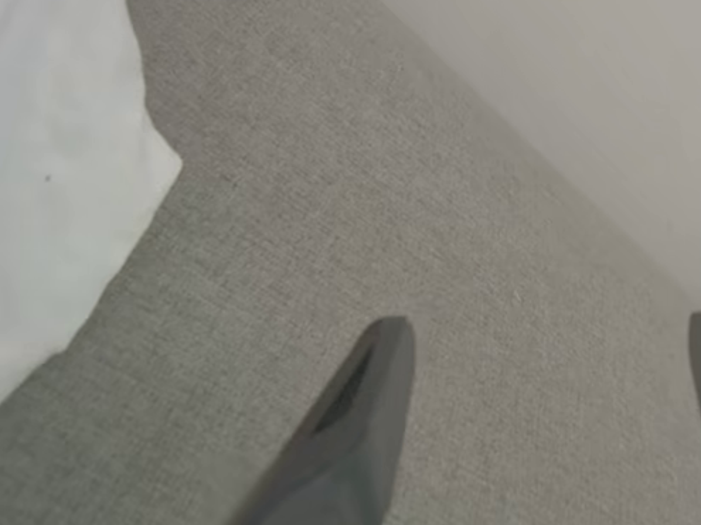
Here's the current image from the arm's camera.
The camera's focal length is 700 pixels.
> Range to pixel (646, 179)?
Its depth is about 0.649 m.
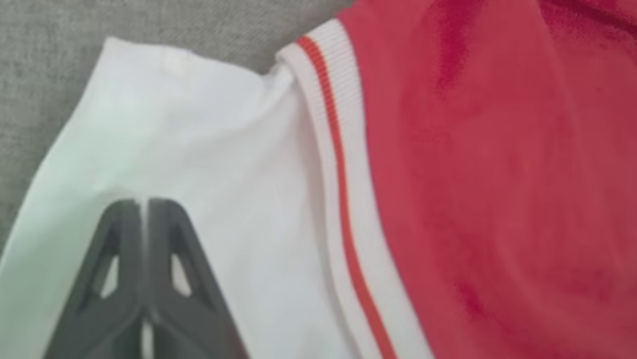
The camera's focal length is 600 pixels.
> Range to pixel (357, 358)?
Its depth is about 0.142 m.
